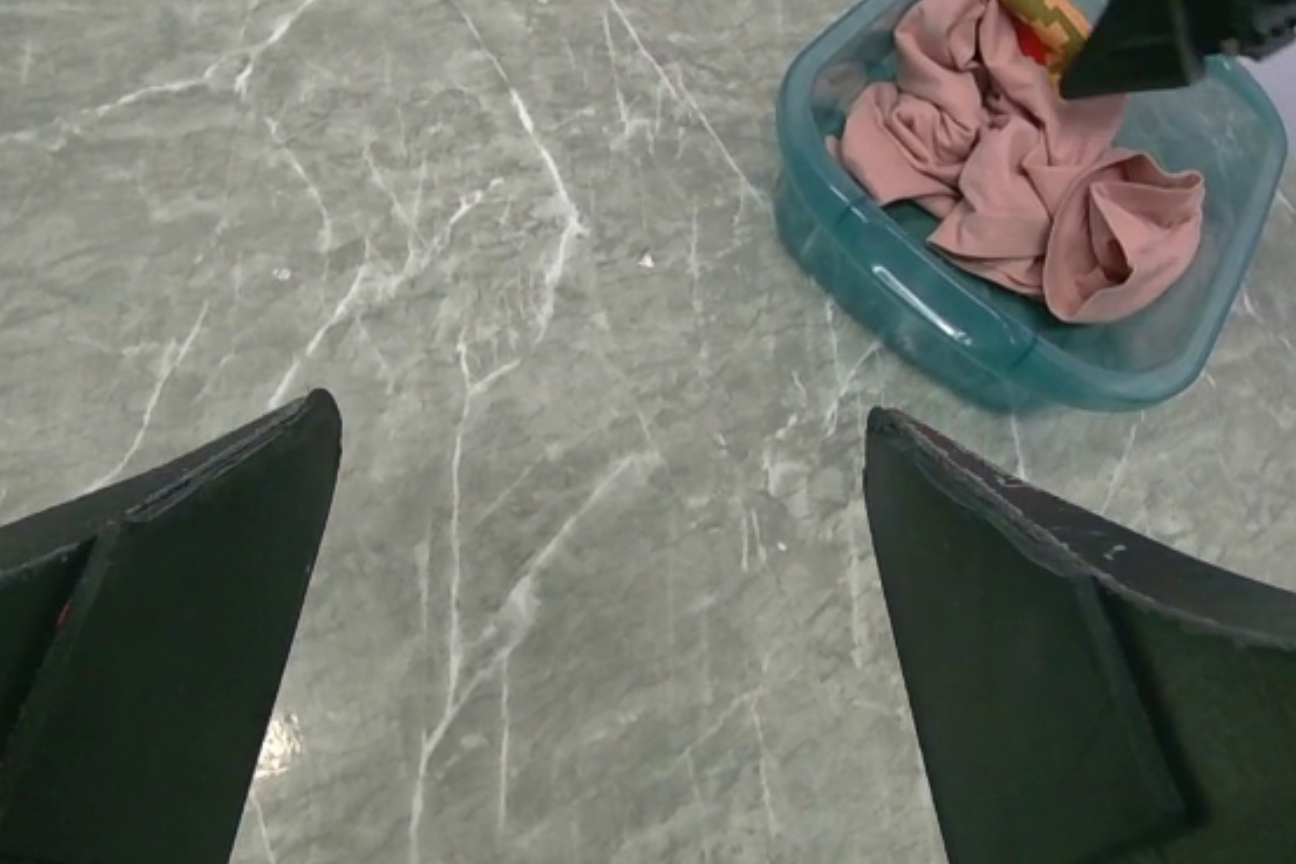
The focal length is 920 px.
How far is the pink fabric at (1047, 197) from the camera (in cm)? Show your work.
Actual span ≈ 20.7 cm
Edge pixels: (895, 45), (1152, 301)
Apparent span = sqrt((1152 - 895)^2 + (301 - 45)^2) = 363 px
Distance = focal length * actual span / apparent span = 920 * 20.7 / 363 = 52.5 cm
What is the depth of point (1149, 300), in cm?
49.9
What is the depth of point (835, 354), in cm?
48.2
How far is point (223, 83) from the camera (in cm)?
45.7
